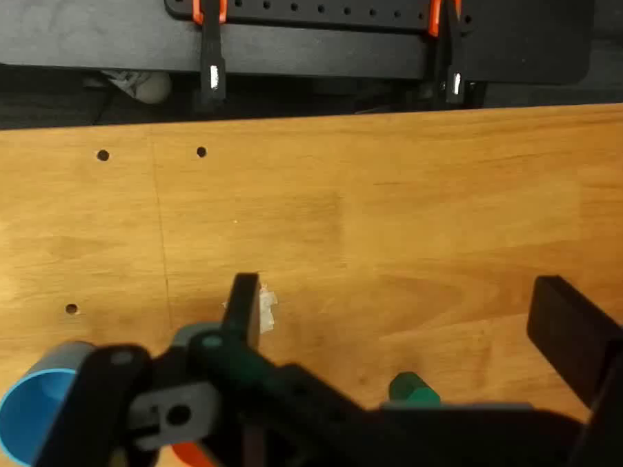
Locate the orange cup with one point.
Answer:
(193,457)

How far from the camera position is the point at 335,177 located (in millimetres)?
475

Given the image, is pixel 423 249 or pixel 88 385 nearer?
pixel 88 385

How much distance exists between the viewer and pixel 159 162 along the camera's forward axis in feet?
1.411

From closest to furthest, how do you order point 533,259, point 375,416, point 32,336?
point 375,416
point 32,336
point 533,259

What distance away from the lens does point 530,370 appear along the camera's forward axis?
0.569 metres

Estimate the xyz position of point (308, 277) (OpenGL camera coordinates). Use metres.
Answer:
(-0.003, -0.042, -0.483)

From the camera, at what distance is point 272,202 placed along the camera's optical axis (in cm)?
46.2

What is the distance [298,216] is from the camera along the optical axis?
47.1cm

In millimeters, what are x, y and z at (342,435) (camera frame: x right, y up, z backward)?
(5, -32, -80)

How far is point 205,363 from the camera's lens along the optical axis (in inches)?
4.24

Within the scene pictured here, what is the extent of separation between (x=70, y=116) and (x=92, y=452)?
3.630 ft

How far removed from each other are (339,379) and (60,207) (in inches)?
11.99

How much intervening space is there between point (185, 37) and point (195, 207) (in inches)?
6.13

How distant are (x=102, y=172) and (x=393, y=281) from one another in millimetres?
289

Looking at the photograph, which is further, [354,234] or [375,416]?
[354,234]

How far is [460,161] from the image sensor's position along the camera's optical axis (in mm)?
507

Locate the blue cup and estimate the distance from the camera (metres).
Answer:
[34,406], 0.406 metres

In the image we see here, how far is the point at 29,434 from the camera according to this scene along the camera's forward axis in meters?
0.381
